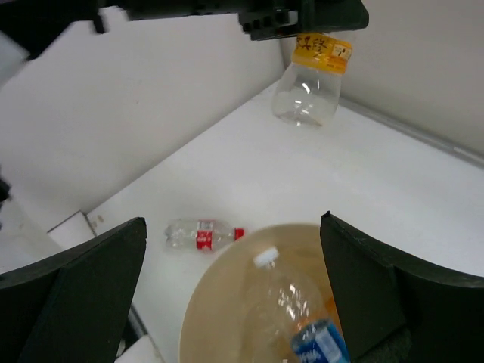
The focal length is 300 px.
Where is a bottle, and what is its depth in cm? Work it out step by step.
Position in the image: (207, 234)
Edges: (204, 219), (204, 249)
Span in the image = 249 - 219 = 30 px
Real span ~ 5.9 cm
Depth = focal length * real span / span in the image = 300 * 5.9 / 30 = 59.0 cm
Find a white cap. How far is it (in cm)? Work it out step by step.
Position in the image: (269, 255)
Edges: (254, 263), (278, 251)
Span in the image = sqrt((278 - 254)**2 + (263 - 251)**2) = 27 px
Real span ~ 3.2 cm
Depth = focal length * real span / span in the image = 300 * 3.2 / 27 = 35.6 cm
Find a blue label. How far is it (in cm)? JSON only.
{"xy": [325, 348], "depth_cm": 31.0}
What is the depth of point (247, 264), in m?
0.369
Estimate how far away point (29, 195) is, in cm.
67.3
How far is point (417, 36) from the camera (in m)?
0.598
